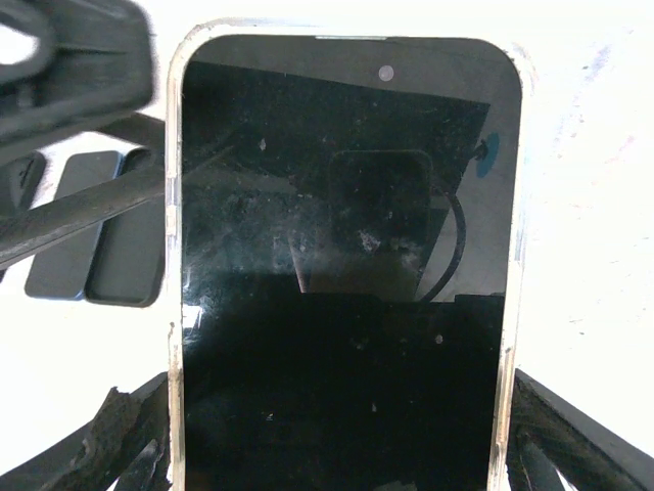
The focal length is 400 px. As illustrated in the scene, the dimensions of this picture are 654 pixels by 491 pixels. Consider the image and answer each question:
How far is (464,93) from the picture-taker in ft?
0.260

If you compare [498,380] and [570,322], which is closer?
[498,380]

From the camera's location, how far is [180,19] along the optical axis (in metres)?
0.433

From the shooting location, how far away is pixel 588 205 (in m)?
0.258

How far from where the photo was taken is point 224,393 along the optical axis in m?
0.087

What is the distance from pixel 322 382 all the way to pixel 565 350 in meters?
0.204

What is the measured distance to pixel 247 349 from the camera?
0.088 meters

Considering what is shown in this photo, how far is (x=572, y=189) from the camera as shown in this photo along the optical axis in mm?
264

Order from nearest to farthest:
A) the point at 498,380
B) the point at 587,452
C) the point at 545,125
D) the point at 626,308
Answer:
the point at 587,452, the point at 498,380, the point at 626,308, the point at 545,125

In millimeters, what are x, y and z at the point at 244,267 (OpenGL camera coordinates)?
(-19, -5, -88)

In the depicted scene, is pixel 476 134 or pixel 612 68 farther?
pixel 612 68

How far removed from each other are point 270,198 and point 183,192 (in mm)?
19

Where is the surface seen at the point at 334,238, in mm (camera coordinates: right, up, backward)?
(1, 2, -85)

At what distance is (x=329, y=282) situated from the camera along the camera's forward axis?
0.283 ft

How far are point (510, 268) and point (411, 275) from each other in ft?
0.068

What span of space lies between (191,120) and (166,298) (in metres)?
0.269

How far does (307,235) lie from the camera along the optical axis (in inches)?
3.40
